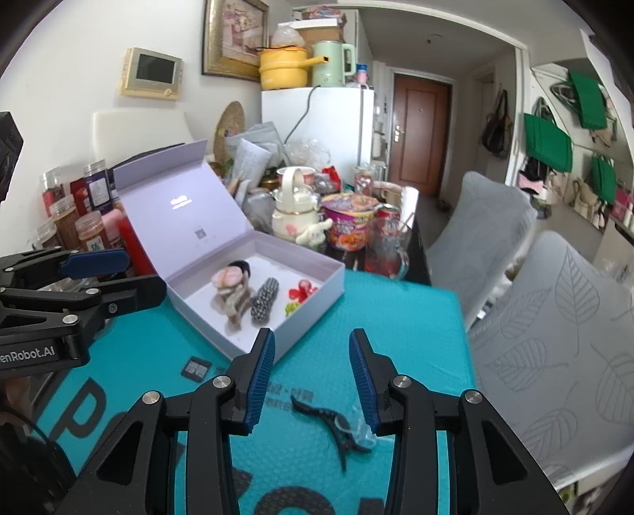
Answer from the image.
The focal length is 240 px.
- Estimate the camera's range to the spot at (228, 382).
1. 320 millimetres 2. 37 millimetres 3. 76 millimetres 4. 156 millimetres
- 3
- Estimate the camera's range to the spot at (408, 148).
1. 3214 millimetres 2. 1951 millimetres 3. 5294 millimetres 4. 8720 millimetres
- 1
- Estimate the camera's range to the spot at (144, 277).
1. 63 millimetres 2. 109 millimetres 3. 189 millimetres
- 2
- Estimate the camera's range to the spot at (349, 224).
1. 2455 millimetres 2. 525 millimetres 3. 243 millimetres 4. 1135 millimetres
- 2
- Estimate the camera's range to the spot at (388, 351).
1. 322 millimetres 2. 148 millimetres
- 1
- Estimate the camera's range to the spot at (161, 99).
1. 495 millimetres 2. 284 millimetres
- 1
